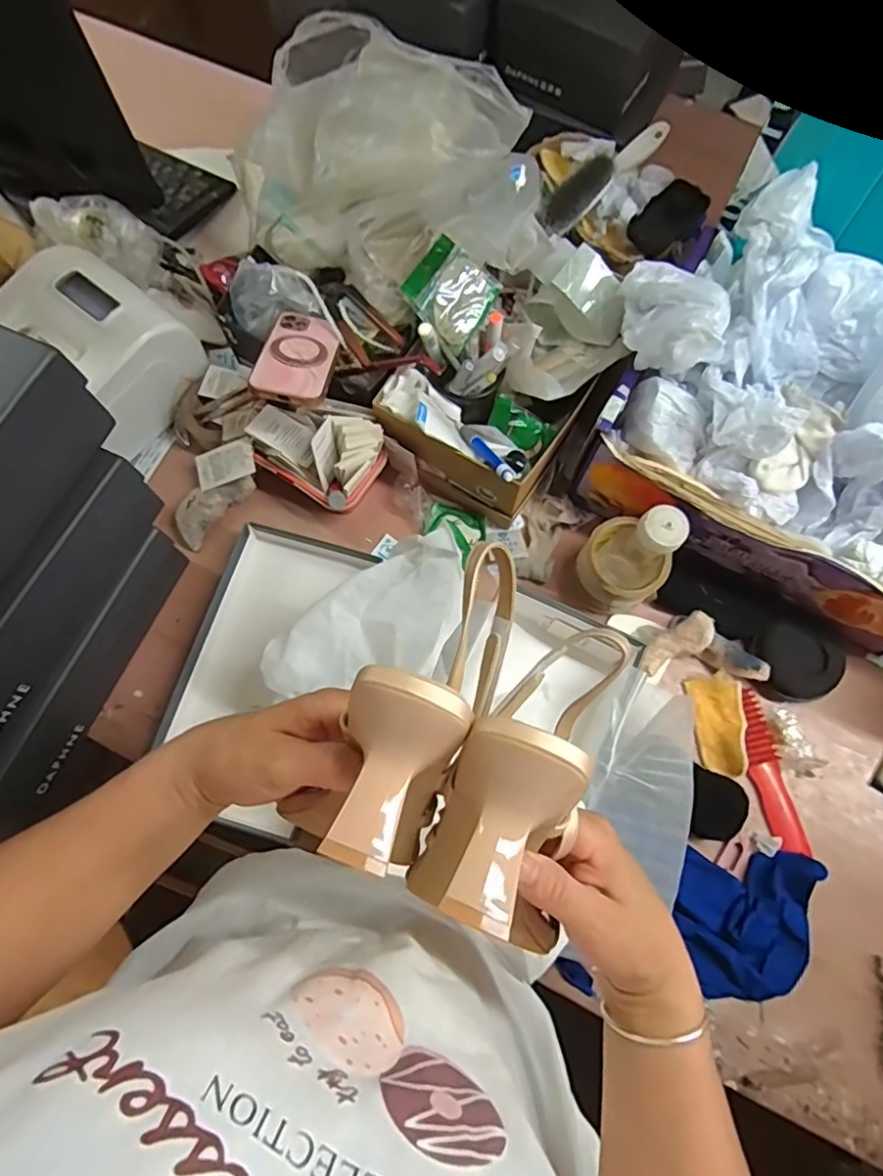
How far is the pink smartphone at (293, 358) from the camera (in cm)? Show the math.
Edge pixels: (308, 315), (281, 400)
Real size parallel to the image plane ≈ 9.4 cm
Apparent size = √((308 − 281)² + (400 − 315)²) = 89 px
Focal length ≈ 580 px
Depth = focal length × real size / apparent size = 580 × 9.4 / 89 = 61.3 cm
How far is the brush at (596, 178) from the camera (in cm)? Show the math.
Edge pixels: (545, 232), (666, 121)
Real size parallel to the image plane ≈ 19.0 cm
Apparent size = √((666 − 545)² + (232 − 121)²) = 164 px
Depth = focal length × real size / apparent size = 580 × 19.0 / 164 = 67.2 cm
